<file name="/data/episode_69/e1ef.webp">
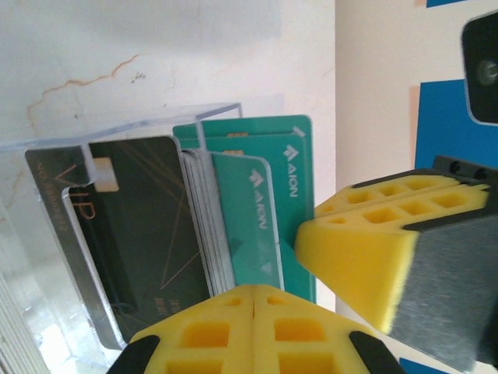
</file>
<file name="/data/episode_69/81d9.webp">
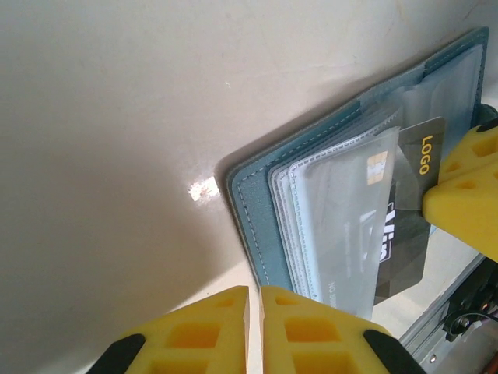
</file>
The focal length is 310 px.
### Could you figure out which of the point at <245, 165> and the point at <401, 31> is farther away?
point at <401, 31>

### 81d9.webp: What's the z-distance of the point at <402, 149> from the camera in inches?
4.2

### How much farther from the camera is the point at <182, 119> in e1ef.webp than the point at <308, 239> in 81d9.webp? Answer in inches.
4.5

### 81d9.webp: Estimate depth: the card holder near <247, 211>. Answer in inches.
3.7

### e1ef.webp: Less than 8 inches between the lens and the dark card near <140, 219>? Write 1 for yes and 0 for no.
1

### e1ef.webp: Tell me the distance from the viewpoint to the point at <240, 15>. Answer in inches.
10.6

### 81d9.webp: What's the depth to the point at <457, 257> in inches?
10.3

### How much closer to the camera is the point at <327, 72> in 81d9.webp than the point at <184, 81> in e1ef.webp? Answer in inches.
4.7

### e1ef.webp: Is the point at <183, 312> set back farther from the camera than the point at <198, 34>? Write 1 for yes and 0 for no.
0

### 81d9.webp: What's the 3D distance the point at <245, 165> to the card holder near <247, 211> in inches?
0.6

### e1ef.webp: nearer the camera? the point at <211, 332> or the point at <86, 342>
point at <211, 332>

